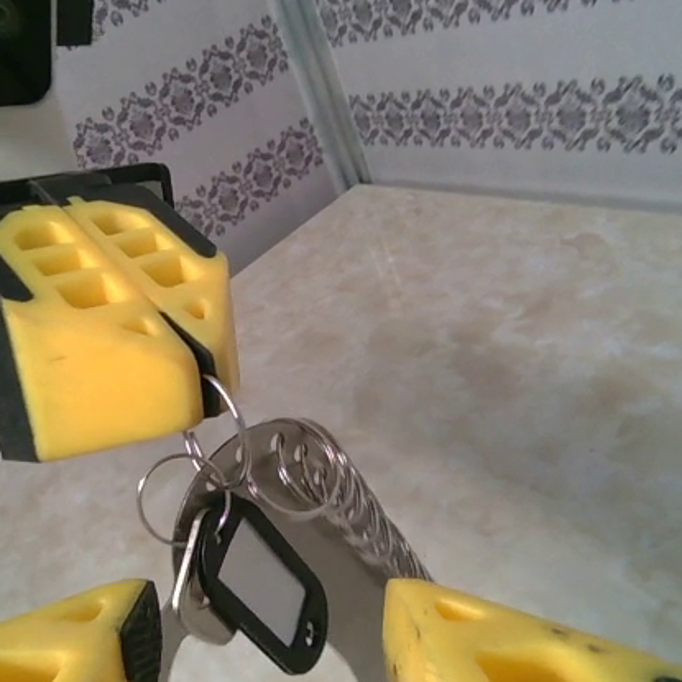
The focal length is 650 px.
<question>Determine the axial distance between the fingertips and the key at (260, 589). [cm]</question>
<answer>3</answer>
